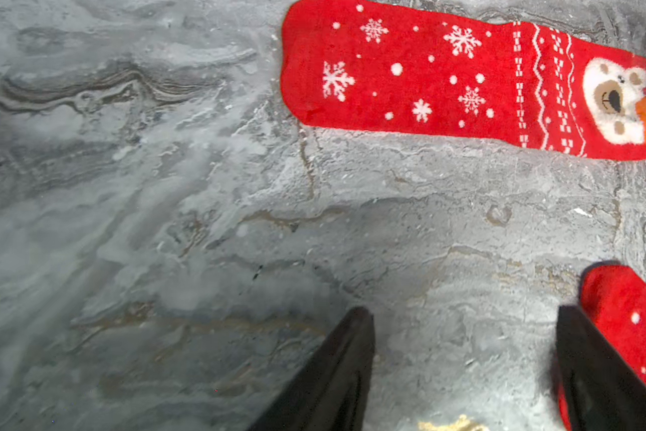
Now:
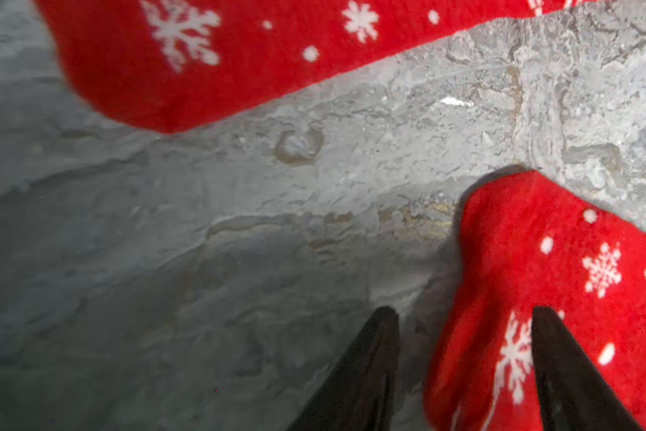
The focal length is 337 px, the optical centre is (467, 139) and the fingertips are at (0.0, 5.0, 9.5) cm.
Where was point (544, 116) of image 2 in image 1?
[633, 234]
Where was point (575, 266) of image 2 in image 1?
out of view
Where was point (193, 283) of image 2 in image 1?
[438, 277]
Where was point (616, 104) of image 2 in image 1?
out of view
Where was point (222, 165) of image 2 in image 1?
[461, 215]
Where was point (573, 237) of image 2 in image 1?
out of view
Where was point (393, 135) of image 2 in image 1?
[547, 222]
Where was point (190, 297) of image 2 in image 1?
[435, 285]
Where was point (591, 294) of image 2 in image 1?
out of view
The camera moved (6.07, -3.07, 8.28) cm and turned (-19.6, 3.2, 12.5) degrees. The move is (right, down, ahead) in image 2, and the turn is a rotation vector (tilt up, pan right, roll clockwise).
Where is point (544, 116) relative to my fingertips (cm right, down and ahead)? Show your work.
Match in image 1: (633, 234)
Lens distortion: small
With the camera's turn undone = (633, 234) rotated by (19.6, -3.2, -12.5) degrees = (611, 82)
Parallax in x = 611 − 544 = 67 px
Pixels from centre = 611 − 467 = 144 px
Depth = (focal length × move right − pixels from centre × move ahead) / parallax = (337 × 6.07 − 144 × 8.28) / 67 = (2045.59 − 1192.32) / 67 = 853.27 / 67 = 12.7 cm
Right of the camera = (x − centre x) × depth / focal length = (544 − 467) × 12.7 / 337 = 2.9 cm
Down from the camera = (y − centre y) × depth / focal length = (116 − 139) × 12.7 / 337 = -0.9 cm
Offset = (right, down, depth) − fingertips = (2.9, -0.9, 12.7) − (0.0, 5.0, 9.5) = (2.9, -5.9, 3.2) cm
Between the fingers? no
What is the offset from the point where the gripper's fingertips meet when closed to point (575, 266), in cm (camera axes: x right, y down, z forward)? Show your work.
Match in image 1: out of view, so can't triangulate
Depth ≈ 11.6 cm
Right of the camera ≈ 3.7 cm
Down from the camera ≈ 4.1 cm
Offset = (right, down, depth) − fingertips = (3.7, 4.1, 11.6) − (0.0, 5.0, 9.5) = (3.7, -0.9, 2.1) cm
Between the fingers? no
